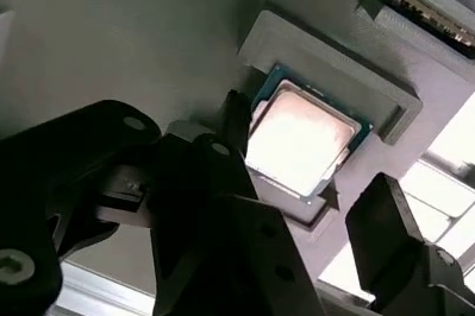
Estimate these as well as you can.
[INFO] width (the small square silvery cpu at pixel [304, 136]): 1.3 inches.
